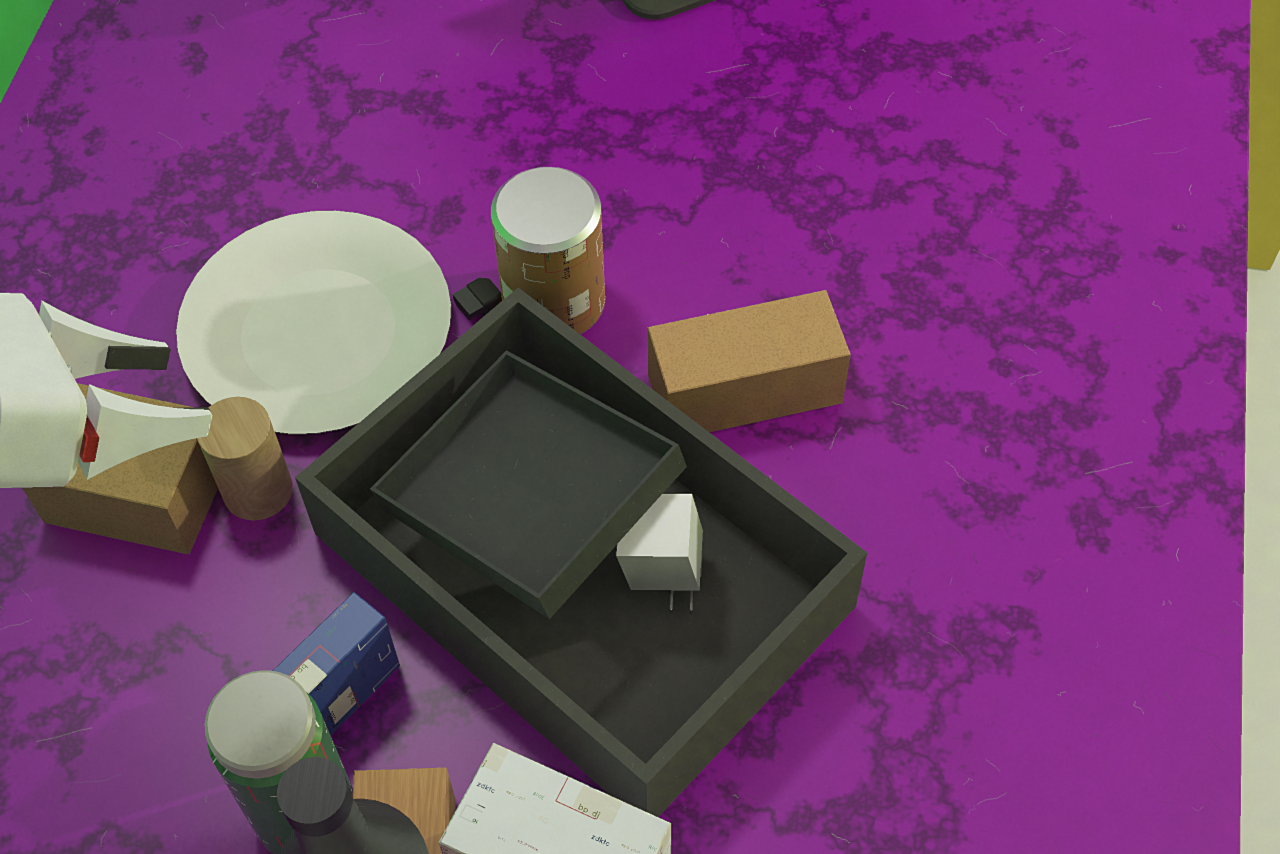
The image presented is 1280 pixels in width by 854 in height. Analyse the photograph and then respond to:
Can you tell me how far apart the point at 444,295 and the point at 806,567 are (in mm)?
329

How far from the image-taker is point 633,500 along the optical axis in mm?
1056

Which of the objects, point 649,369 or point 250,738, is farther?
point 649,369

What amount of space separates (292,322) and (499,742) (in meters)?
0.356

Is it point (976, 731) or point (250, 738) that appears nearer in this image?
point (250, 738)

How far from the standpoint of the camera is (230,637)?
112.2cm

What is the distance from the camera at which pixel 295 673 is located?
103.1 cm

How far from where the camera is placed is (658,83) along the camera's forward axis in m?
1.372

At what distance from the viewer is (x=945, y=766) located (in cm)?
107.1

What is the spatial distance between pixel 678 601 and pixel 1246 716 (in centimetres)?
117.5

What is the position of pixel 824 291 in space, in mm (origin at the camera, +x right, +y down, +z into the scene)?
(126, -92, 1187)

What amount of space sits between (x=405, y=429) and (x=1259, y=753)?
1.295 m

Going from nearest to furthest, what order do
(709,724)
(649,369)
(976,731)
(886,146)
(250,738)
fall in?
(250,738)
(709,724)
(976,731)
(649,369)
(886,146)

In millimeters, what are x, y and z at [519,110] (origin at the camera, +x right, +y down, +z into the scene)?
(-94, -247, 1359)

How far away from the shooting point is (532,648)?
111.3 centimetres

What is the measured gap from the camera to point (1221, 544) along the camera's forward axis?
115.0 centimetres

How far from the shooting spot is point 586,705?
42.98 inches
